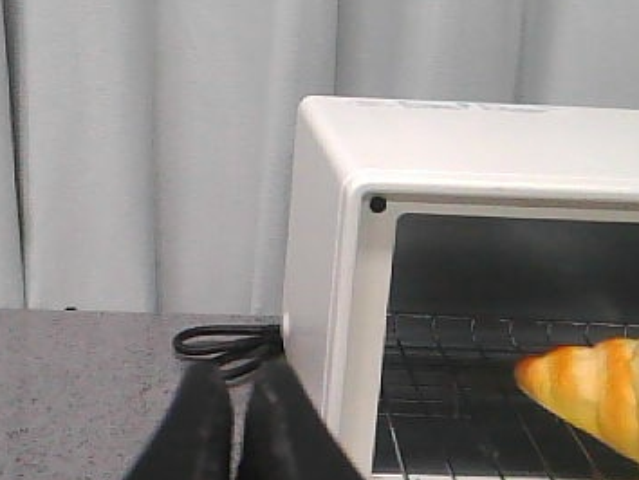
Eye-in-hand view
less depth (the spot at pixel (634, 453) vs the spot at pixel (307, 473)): the spot at pixel (307, 473)
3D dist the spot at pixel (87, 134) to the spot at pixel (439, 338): 30.7 centimetres
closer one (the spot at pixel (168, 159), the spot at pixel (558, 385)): the spot at pixel (558, 385)
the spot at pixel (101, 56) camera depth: 65.8 centimetres
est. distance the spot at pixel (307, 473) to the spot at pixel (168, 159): 64.0 centimetres
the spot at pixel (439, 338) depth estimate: 59.0 centimetres
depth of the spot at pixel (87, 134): 67.7 centimetres
